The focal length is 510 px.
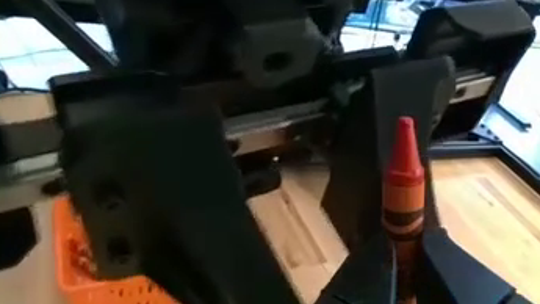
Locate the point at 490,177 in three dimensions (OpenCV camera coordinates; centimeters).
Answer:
(35.0, 4.1, 75.6)

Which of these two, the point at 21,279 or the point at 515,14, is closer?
the point at 515,14

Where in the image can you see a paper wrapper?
[401, 271]

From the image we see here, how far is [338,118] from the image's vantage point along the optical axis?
14.0 centimetres

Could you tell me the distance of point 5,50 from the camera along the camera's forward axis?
815 millimetres

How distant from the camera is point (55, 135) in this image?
0.123 m

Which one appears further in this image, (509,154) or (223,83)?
(509,154)

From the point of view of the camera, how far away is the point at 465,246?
59.6 cm

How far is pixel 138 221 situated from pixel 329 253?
451mm

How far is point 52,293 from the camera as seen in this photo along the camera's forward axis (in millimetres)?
456

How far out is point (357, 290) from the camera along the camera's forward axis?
2.86 inches

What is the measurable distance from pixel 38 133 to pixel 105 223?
0.025 m

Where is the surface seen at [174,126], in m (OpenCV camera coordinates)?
(-0.018, -0.005, 0.107)

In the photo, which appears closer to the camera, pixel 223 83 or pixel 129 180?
pixel 129 180

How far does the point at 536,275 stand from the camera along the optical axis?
0.569m

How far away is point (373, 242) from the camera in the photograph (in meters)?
0.093

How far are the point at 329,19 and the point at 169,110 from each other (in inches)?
2.14

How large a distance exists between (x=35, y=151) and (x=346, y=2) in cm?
8.4
